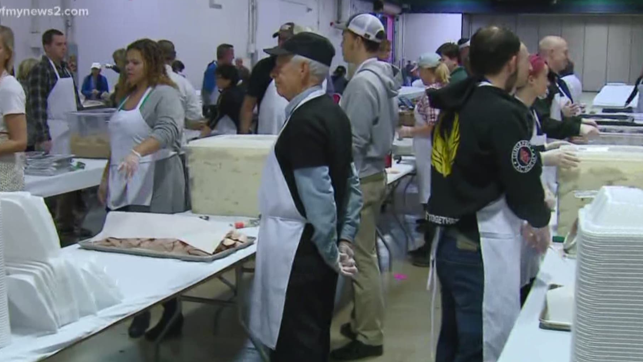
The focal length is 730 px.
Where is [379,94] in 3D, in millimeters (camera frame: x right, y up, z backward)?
(235, 351, -2968)

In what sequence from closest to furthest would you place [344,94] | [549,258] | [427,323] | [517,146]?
[517,146]
[549,258]
[344,94]
[427,323]

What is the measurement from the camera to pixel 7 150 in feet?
9.60

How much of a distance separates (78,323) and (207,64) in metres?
6.50

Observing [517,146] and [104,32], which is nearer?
[517,146]

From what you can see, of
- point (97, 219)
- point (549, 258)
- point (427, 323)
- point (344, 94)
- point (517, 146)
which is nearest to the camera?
point (517, 146)

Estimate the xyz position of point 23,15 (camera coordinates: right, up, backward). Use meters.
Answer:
(-2.20, 1.22, -5.39)

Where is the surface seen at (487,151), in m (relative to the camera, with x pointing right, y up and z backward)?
(0.43, 0.08, -1.91)

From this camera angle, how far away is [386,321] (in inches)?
145

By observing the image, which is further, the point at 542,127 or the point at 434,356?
the point at 542,127

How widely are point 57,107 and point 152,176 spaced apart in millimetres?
2107

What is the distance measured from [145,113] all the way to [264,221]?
106cm

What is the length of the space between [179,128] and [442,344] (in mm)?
1460

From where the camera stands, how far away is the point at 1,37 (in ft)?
9.76

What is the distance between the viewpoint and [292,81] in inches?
85.1

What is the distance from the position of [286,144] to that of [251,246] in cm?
55

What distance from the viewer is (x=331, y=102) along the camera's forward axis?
218cm

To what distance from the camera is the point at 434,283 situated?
226 cm

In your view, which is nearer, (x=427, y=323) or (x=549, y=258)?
(x=549, y=258)

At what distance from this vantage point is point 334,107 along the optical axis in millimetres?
2167

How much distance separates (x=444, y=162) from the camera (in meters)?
2.03

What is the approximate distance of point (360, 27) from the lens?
2.98 meters

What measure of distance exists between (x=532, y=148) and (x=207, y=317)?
7.45 feet
